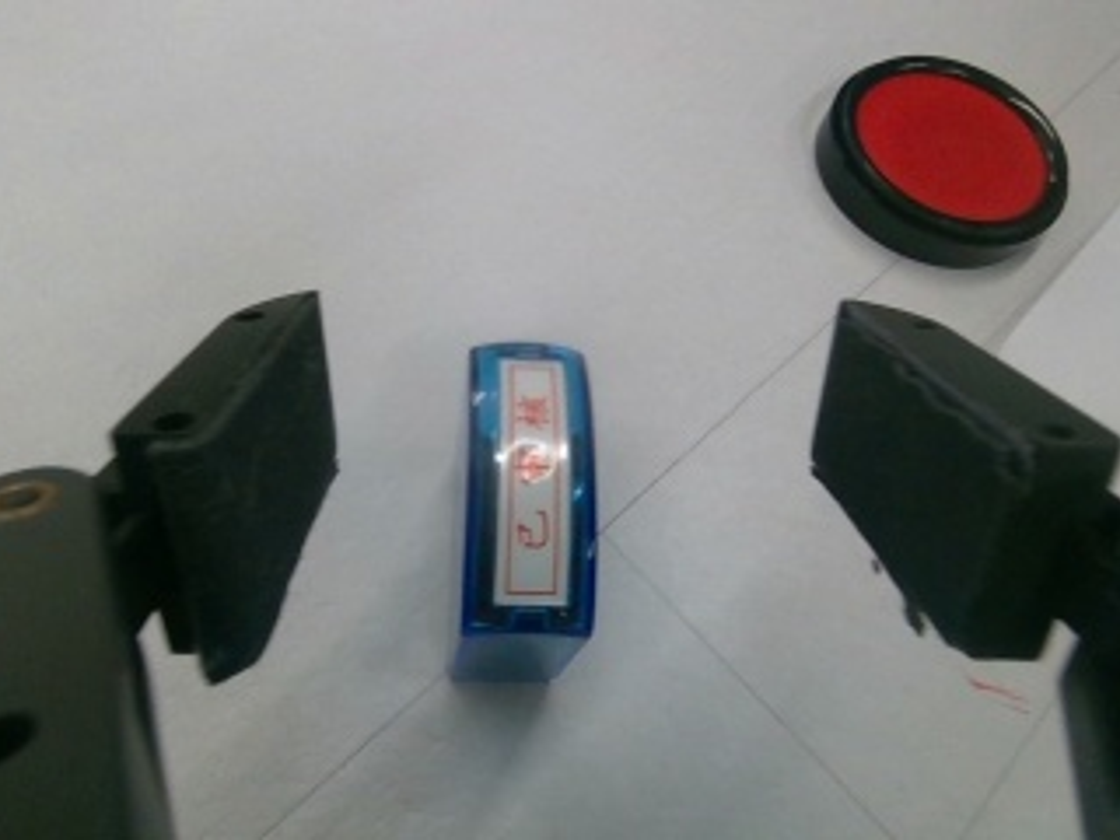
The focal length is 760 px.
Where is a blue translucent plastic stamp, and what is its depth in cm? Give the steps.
Position in the image: (533, 474)
Endpoints: (468, 510), (594, 517)
Apparent size = √((594 − 468)² + (517 − 510)²) = 126 px
Real size ≈ 1.8 cm
Distance from the camera = focal length × real size ÷ apparent size = 760 × 1.8 ÷ 126 = 10.9 cm
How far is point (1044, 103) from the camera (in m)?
0.241
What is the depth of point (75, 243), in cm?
18.4
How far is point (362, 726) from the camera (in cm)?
14.5
